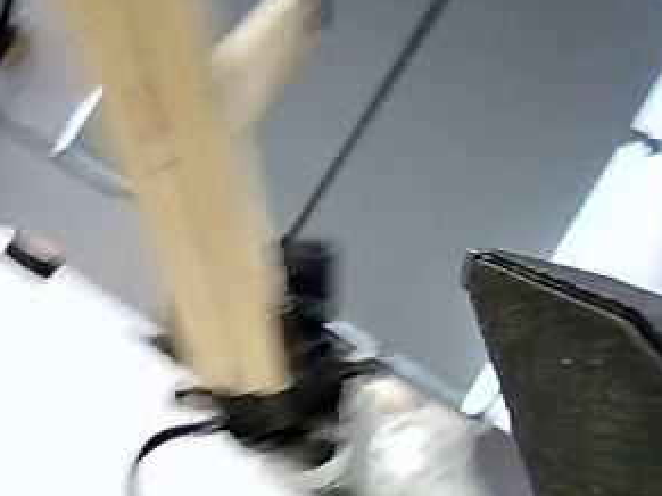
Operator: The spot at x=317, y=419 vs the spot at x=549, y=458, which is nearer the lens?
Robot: The spot at x=549, y=458.
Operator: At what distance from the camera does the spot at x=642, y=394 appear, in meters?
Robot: 0.071 m.
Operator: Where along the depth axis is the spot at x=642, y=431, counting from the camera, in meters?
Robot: 0.070 m.
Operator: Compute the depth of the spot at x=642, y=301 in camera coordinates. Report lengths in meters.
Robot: 0.077 m.
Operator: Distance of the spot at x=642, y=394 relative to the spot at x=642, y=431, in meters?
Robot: 0.003 m.
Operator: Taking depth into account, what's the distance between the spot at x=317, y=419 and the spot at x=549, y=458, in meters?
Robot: 0.250 m.
